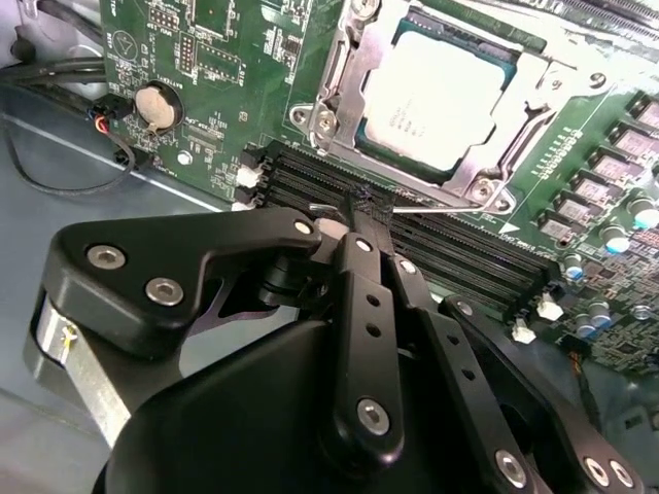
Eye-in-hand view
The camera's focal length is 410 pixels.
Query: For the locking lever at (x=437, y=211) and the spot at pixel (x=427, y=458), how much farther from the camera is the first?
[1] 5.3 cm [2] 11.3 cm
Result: 2
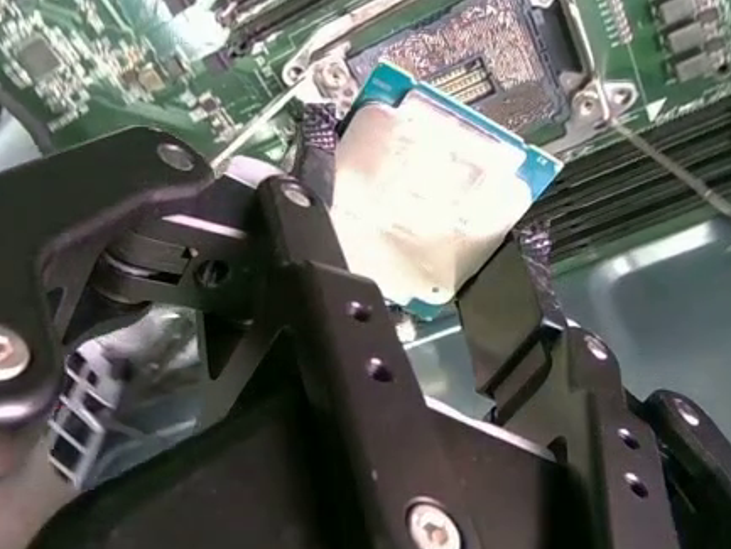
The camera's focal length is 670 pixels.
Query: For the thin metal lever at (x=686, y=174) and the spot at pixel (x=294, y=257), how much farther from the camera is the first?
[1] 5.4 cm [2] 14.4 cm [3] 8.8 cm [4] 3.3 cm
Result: 2
